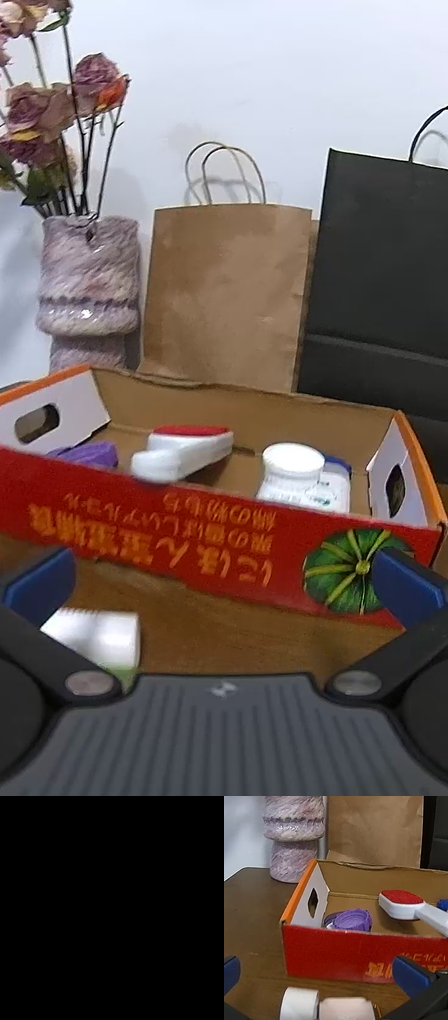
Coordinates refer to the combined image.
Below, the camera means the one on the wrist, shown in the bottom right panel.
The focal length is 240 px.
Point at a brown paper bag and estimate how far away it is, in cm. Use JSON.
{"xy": [375, 812], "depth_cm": 46.4}
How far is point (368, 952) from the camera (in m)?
0.227
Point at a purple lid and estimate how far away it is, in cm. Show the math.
Pixel: (350, 920)
Endpoints: (334, 917), (371, 920)
Apparent span = sqrt((371 - 334)^2 + (920 - 917)^2) = 37 px
Real span ≈ 5.2 cm
Depth = focal length * real span / apparent span = 240 * 5.2 / 37 = 33.7 cm
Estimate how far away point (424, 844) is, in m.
0.470
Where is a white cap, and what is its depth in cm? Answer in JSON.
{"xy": [299, 1006], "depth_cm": 17.0}
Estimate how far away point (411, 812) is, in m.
0.446
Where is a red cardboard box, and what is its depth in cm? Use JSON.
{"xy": [337, 954], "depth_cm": 23.4}
